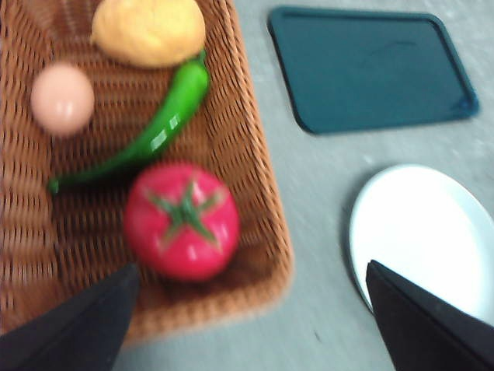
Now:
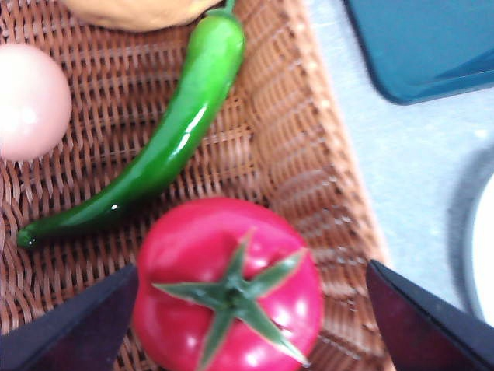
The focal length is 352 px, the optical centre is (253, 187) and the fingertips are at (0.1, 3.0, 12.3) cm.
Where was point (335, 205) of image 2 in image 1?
[255, 182]
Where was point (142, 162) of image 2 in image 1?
[134, 145]
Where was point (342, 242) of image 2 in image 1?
[259, 208]
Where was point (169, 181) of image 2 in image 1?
[151, 161]
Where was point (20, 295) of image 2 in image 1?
[45, 222]
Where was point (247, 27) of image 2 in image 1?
[212, 72]
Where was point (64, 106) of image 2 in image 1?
[88, 106]
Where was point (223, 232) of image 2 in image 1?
[183, 177]
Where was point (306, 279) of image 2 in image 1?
[229, 212]
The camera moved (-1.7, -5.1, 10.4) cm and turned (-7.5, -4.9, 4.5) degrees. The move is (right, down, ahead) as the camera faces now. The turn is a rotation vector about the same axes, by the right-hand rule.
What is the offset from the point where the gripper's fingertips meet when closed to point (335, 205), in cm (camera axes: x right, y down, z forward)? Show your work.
Same point in image 1: (255, 182)
Lens distortion: small
Corrected for the turn = (255, 182) rotated by (7.5, 4.9, -4.5) degrees = (283, 134)
Parallax in y = 134 − 205 = -71 px
Pixels from centre = 134 − 187 = -53 px
Depth = (focal length × move down − pixels from centre × move ahead) ÷ parallax = (352 × (-5.1) − (-53) × 10.4) ÷ (-71) = (-1795.2 − (-551.2)) ÷ (-71) = -1244 ÷ (-71) = 17.5 cm
Right of the camera = (x − centre x) × depth ÷ focal length = (335 − 253) × 17.5 ÷ 352 = 4.1 cm
Down from the camera = (y − centre y) × depth ÷ focal length = (205 − 187) × 17.5 ÷ 352 = 0.9 cm
From the fingertips = (right, down, depth) − fingertips = (4.1, 0.9, 17.5) − (0.1, 3.0, 12.3) = (4.0, -2.1, 5.2) cm
Is that point where the fingertips would close? no
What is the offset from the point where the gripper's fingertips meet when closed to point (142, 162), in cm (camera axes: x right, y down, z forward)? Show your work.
Same point in image 1: (134, 145)
Lens distortion: small
Corrected for the turn = (134, 145) rotated by (7.5, 4.9, -4.5) degrees = (160, 107)
Parallax in y = 107 − 162 = -55 px
Pixels from centre = 107 − 187 = -80 px
Depth = (focal length × move down − pixels from centre × move ahead) ÷ parallax = (352 × (-5.1) − (-80) × 10.4) ÷ (-55) = (-1795.2 − (-832)) ÷ (-55) = -963.2 ÷ (-55) = 17.5 cm
Right of the camera = (x − centre x) × depth ÷ focal length = (142 − 253) × 17.5 ÷ 352 = -5.5 cm
Down from the camera = (y − centre y) × depth ÷ focal length = (162 − 187) × 17.5 ÷ 352 = -1.2 cm
From the fingertips = (right, down, depth) − fingertips = (-5.5, -1.2, 17.5) − (0.1, 3.0, 12.3) = (-5.6, -4.2, 5.2) cm
Is that point where the fingertips would close? no
